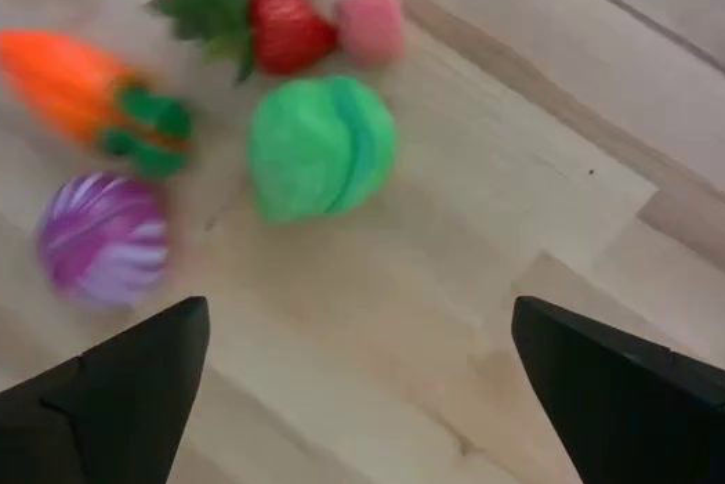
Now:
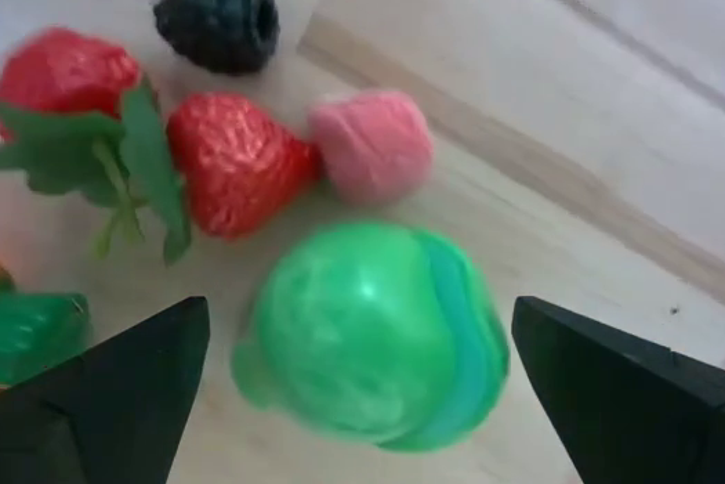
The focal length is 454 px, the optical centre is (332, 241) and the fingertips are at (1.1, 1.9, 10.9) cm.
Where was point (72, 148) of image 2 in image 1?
[202, 11]
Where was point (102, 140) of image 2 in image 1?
[218, 7]
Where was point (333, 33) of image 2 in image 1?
out of view
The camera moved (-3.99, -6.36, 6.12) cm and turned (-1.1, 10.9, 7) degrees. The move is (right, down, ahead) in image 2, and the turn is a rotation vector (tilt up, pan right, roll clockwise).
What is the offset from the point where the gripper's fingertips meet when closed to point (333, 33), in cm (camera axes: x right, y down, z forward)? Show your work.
In image 1: out of view, so can't triangulate
Depth ~ 11.9 cm
Right of the camera = (x - centre x) * depth / focal length = (333 - 332) * 11.9 / 454 = 0.0 cm
Down from the camera = (y - centre y) * depth / focal length = (33 - 241) * 11.9 / 454 = -5.5 cm
Offset = (right, down, depth) - fingertips = (0.0, -5.5, 11.9) - (1.1, 1.9, 10.9) = (-1.1, -7.4, 1.0) cm
Between the fingers? no
